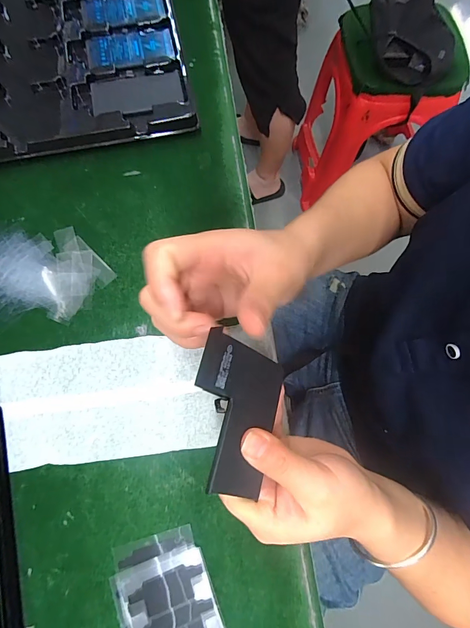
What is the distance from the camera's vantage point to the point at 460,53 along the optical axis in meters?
0.72

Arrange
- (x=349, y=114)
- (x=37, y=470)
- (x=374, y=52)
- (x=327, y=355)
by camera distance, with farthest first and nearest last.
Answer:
(x=349, y=114), (x=374, y=52), (x=327, y=355), (x=37, y=470)

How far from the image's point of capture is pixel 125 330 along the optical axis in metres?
0.28

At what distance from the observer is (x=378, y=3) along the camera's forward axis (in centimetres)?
76.6

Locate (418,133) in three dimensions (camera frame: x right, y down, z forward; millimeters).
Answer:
(164, -160, 306)

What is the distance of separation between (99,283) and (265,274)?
171 mm

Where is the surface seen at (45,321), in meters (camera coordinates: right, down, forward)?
(-0.157, 0.006, 0.285)

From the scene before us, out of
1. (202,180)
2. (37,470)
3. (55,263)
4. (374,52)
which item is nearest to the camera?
(37,470)

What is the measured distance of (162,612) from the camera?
22.2 cm

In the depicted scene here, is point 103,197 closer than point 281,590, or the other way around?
point 281,590

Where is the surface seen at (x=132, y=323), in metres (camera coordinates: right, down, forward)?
(-0.086, 0.008, 0.286)

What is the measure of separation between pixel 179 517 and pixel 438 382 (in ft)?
0.72

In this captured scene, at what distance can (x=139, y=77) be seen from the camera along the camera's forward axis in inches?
13.60

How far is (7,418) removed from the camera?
26.2 cm

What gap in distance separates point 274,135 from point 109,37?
0.62 meters

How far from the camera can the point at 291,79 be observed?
2.632ft

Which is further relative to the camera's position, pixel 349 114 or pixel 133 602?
pixel 349 114

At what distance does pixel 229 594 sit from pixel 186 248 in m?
0.23

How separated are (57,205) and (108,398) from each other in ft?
0.61

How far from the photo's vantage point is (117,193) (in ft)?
1.06

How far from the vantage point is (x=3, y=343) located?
279mm

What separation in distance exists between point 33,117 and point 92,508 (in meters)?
0.37

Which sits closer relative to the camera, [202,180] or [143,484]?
[143,484]
